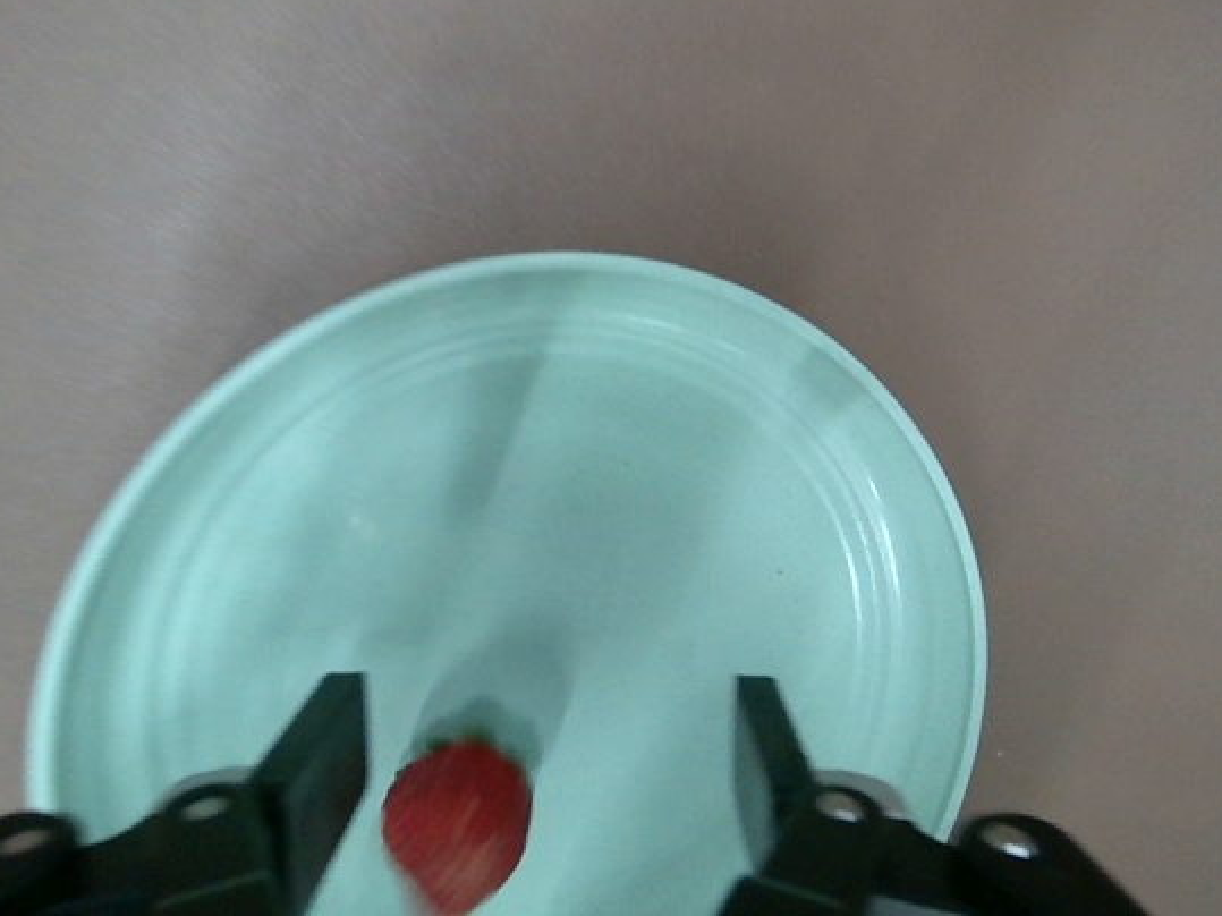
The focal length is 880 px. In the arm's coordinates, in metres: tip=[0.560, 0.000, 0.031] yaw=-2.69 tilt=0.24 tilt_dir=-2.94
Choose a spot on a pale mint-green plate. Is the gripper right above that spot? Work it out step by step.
Pale mint-green plate: at (556, 495)
Spot straight below the gripper: (525, 638)
Gap right in the picture ≈ 0.008 m
Gap up in the picture ≈ 0.032 m
Picture right, in the arm's axes = (cos(yaw), sin(yaw)) = (cos(-2.69), sin(-2.69)) = (-0.900, -0.436)
Picture up, in the arm's axes = (-sin(yaw), cos(yaw)) = (0.436, -0.900)
Move = gap right · picture right + gap up · picture up = 0.008 · (-0.900, -0.436) + 0.032 · (0.436, -0.900) = (0.007, -0.032) m
New position = tip + move = (0.560, 0.000) + (0.007, -0.032) = (0.567, -0.032) m
Distance to move = √(0.007² + (-0.032)²) = 0.033 m
Lined up (within 0.02 m)? 0.033 ≥ 0.02, so no
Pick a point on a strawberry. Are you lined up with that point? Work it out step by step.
Strawberry: at (459, 803)
Spot straight below the gripper: (525, 638)
Gap right in the picture ≈ -0.017 m
Gap up in the picture ≈ -0.022 m
Picture right, in the arm's axes = (cos(yaw), sin(yaw)) = (cos(-2.69), sin(-2.69)) = (-0.900, -0.436)
Picture up, in the arm's axes = (-sin(yaw), cos(yaw)) = (0.436, -0.900)
Move = gap right · picture right + gap up · picture up = -0.017 · (-0.900, -0.436) + (-0.022) · (0.436, -0.900) = (0.006, 0.027) m
New position = tip + move = (0.560, 0.000) + (0.006, 0.027) = (0.566, 0.027) m
Distance to move = √(0.006² + 0.027²) = 0.028 m
Lined up (within 0.02 m)? 0.028 ≥ 0.02, so no
